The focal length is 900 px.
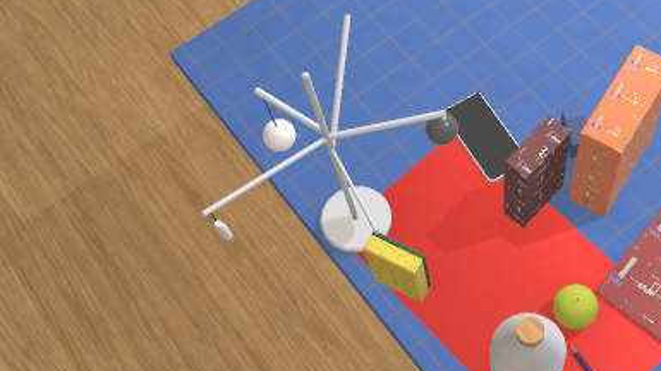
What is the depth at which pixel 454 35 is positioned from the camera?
4.917 feet

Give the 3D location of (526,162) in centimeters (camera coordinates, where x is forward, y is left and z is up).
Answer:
(118.8, -26.2, 3.2)

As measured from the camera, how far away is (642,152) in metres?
1.339

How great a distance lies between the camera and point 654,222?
1.288 m

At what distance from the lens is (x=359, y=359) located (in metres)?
2.034

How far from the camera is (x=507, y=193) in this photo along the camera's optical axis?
1273mm

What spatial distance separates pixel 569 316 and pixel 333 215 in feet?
1.266

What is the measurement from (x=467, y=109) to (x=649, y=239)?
1.156 feet

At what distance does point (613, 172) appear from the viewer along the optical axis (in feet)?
3.884

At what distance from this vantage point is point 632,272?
1.261m

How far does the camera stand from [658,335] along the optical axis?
121.5 cm

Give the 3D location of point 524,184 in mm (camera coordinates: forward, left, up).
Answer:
(1199, -262, 2)

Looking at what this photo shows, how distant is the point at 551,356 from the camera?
982mm

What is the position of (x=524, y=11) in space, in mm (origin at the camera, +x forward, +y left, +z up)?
(1498, -326, 293)
